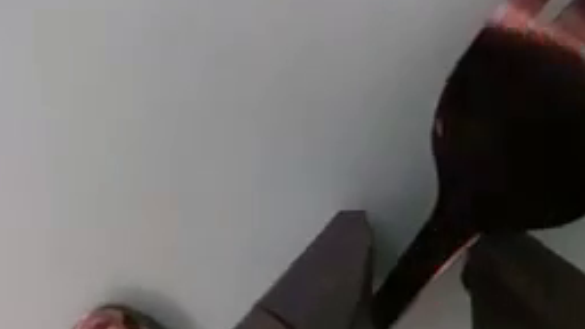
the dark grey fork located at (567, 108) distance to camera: 9.2 centimeters
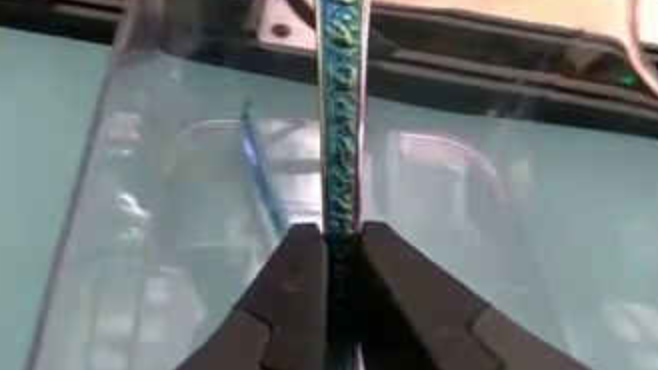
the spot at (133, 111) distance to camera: 28.2 centimeters
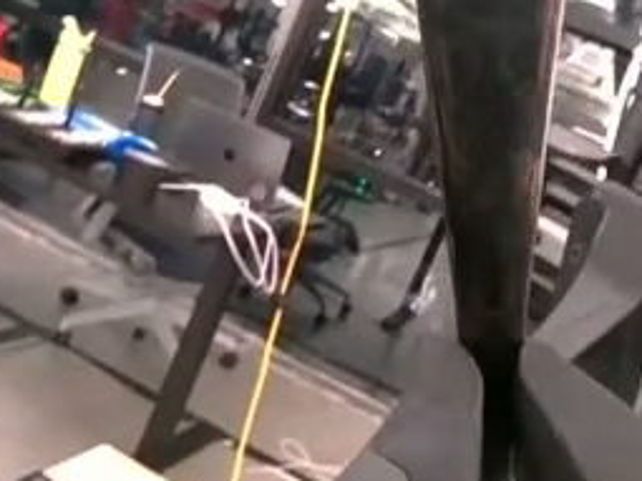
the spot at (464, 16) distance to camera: 7.7 centimeters
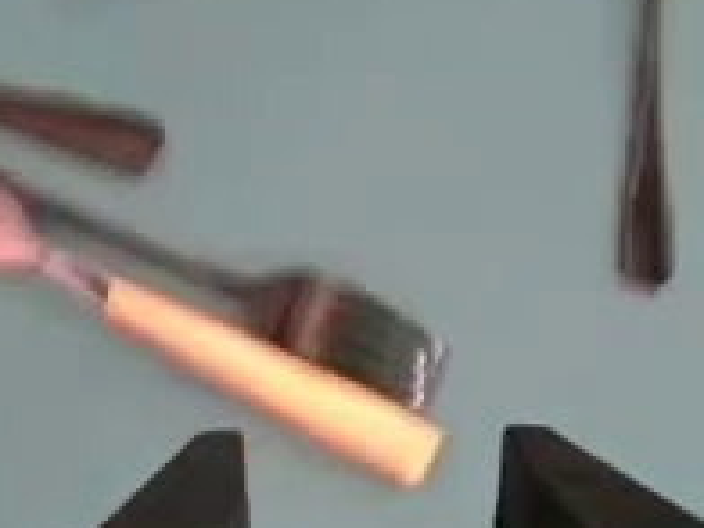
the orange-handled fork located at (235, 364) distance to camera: 34.8 centimeters
